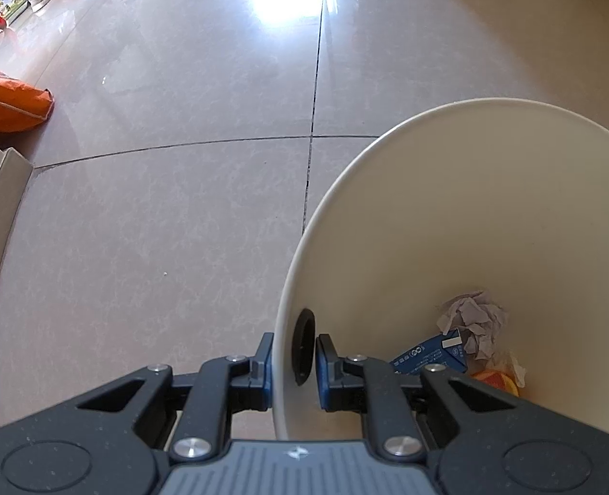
Between point [62, 158] and point [493, 130], which is nearer the lens?
Point [493, 130].
Depth reading at point [7, 199]?
465 millimeters.
the camera and point [210, 190] more than 210 millimeters apart?
Yes.
depth of point [58, 308]
403 millimeters.
Please tell me the depth of point [80, 93] as seen from the camera.
579 millimeters.
If I'm looking through this camera, how far away is point [419, 111]?
449 millimeters.
